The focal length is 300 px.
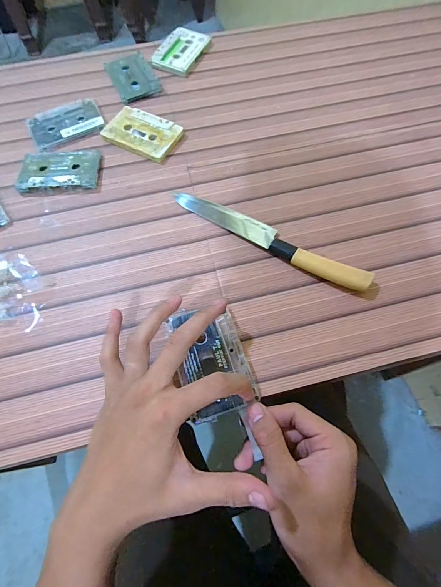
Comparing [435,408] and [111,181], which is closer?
[111,181]

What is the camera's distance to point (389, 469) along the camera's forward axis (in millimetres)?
892

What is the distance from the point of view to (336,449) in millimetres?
236

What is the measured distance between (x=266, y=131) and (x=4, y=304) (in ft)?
1.30

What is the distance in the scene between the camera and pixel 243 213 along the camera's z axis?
369mm

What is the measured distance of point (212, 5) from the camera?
6.518 ft

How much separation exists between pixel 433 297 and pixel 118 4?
8.309 feet

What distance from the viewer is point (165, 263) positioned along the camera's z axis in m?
0.34

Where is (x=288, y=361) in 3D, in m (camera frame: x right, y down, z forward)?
(0.065, 0.065, 0.292)

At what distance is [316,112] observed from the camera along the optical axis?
438 millimetres

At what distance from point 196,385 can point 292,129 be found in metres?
0.38

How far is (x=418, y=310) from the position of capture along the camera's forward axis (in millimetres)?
310

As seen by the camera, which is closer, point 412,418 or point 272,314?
point 272,314

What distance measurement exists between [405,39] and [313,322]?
0.54 m

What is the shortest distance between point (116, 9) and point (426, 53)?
2.18 meters

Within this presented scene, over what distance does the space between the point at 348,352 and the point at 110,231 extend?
295 millimetres

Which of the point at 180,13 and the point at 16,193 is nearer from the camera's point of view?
the point at 16,193

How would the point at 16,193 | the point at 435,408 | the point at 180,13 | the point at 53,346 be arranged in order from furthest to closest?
1. the point at 180,13
2. the point at 435,408
3. the point at 16,193
4. the point at 53,346

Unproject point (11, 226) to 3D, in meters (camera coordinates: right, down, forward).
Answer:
(-0.253, -0.081, 0.369)

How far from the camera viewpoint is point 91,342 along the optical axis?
1.007 ft

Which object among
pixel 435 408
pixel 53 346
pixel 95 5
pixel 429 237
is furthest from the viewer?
pixel 95 5

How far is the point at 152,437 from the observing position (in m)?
0.21

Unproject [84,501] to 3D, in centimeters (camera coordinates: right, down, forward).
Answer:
(-9.5, 14.6, 21.3)
